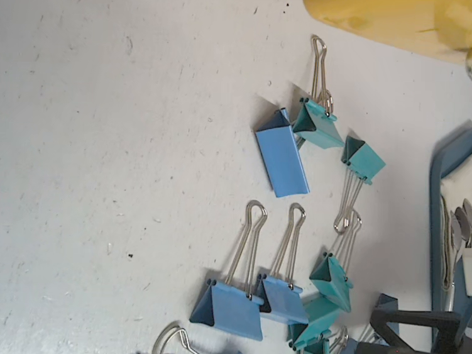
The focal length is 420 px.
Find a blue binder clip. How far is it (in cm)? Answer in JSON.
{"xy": [228, 307], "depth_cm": 26.0}
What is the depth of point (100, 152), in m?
0.204
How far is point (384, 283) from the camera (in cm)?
47.1
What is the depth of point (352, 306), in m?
0.413
